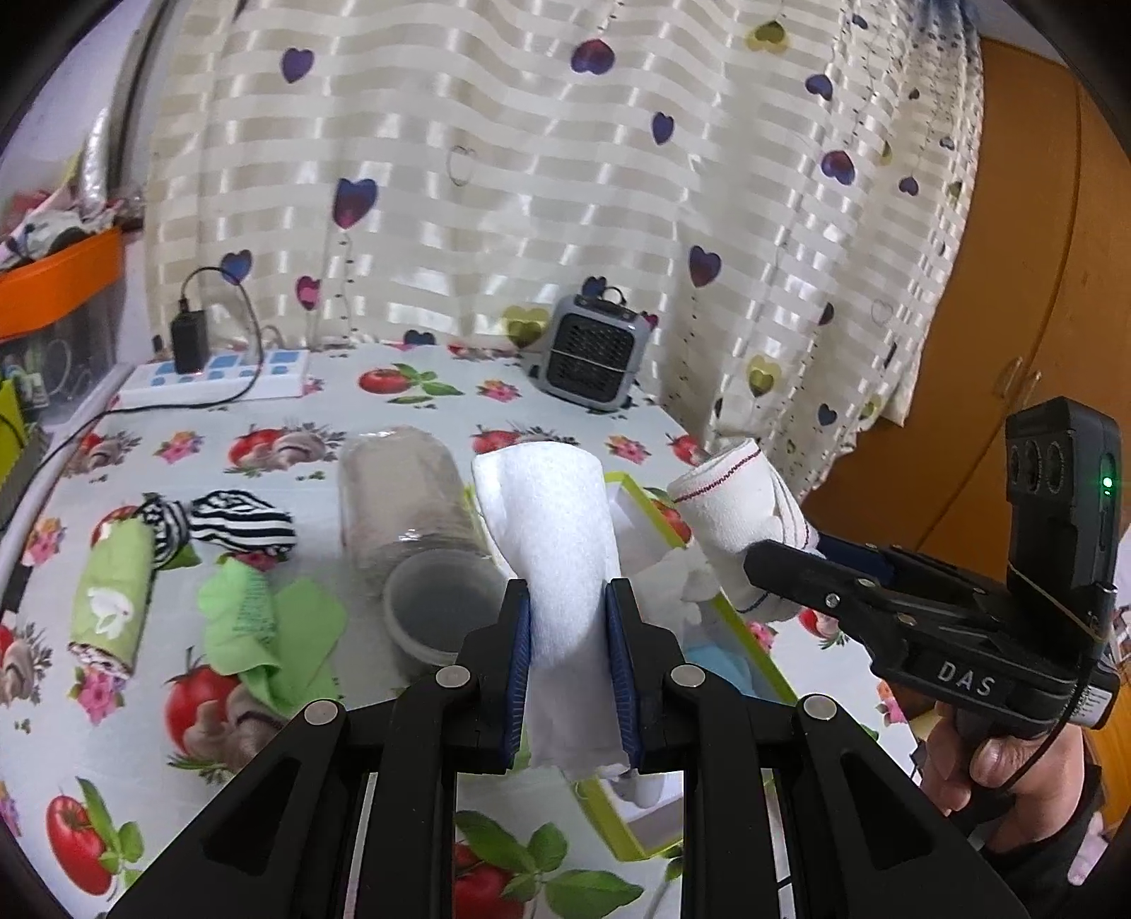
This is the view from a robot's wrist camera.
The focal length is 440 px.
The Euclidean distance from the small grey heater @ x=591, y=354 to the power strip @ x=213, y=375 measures 17.9 inches.
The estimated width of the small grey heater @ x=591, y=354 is 4.8 inches.
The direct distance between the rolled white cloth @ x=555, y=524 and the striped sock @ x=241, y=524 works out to 9.4 inches.
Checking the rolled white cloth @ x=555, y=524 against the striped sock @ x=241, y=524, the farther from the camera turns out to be the striped sock.
